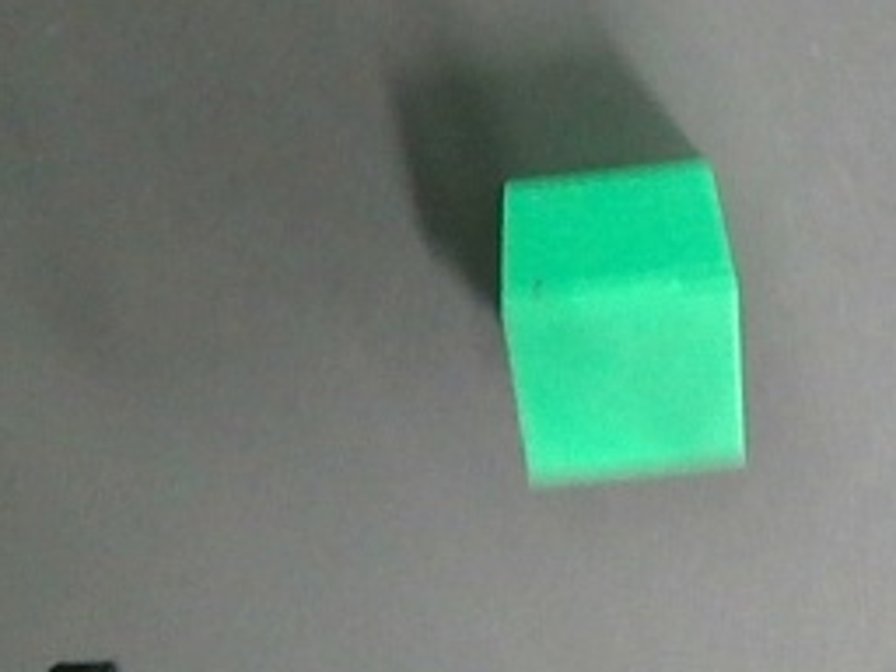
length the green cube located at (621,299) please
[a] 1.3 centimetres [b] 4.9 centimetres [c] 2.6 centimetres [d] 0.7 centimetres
b
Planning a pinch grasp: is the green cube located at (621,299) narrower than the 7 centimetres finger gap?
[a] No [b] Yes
b
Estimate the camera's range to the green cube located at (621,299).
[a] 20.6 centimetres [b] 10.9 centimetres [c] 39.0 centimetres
a
